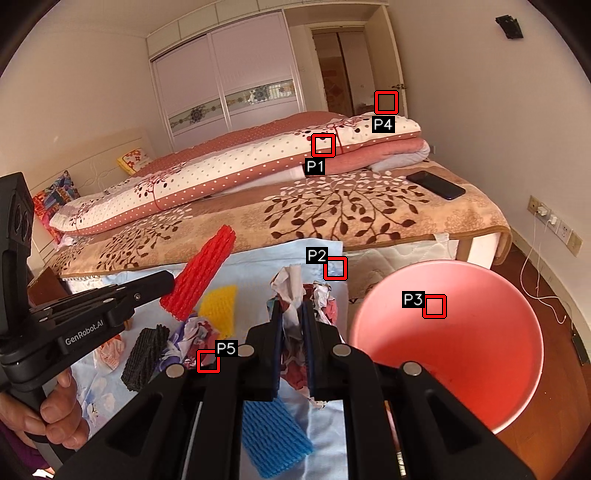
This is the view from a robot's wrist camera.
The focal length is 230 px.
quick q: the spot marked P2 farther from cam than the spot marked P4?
nope
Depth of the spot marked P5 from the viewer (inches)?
Relative to the camera, the spot marked P5 sits at a depth of 8.8 inches.
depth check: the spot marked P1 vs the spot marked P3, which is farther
Of the pair the spot marked P1 and the spot marked P3, the one farther out is the spot marked P1.
